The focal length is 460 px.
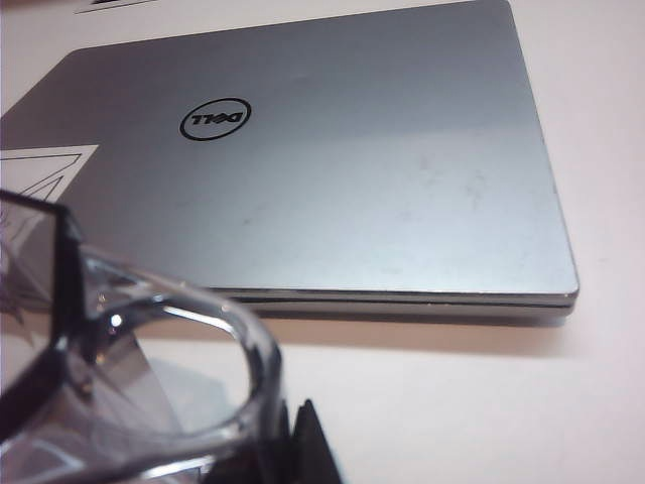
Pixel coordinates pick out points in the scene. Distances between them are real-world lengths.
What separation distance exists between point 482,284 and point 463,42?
168 mm

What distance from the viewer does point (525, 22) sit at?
0.305 metres

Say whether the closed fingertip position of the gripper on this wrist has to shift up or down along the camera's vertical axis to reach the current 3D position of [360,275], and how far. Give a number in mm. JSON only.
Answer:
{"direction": "up", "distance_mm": 25}

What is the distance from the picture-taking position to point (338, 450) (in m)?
0.144

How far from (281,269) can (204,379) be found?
5.0cm

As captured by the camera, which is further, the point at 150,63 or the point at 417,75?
the point at 150,63

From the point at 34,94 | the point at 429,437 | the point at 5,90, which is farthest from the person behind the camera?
the point at 5,90

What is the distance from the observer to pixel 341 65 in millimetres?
267

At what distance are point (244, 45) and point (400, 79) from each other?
0.122m

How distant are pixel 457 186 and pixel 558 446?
9.7 centimetres

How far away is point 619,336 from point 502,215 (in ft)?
0.181

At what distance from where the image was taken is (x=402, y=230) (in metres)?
0.174

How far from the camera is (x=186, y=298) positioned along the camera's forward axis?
0.180m

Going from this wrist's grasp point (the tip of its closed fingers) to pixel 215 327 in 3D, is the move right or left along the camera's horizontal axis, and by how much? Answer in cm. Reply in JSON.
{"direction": "left", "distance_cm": 3.7}

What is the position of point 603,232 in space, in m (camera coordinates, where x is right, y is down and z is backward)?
(0.108, -0.003, -0.182)

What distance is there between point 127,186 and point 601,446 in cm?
21.6

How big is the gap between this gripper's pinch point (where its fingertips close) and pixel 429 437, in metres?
0.066

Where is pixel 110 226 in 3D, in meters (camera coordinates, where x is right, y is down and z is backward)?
(-0.098, -0.006, -0.206)

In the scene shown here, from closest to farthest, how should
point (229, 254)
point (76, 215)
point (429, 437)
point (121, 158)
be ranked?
point (429, 437)
point (229, 254)
point (76, 215)
point (121, 158)

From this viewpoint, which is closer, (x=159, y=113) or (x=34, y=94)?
(x=159, y=113)

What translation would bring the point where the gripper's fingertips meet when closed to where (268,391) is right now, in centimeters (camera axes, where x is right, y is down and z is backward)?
(-1.2, 1.6, -6.7)

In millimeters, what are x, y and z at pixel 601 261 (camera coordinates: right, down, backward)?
(103, 8, -173)

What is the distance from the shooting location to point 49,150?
0.259 m

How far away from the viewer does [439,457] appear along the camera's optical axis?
0.138 meters

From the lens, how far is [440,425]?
0.144 meters

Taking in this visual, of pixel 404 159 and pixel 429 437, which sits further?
pixel 404 159

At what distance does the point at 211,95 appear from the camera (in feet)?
0.887
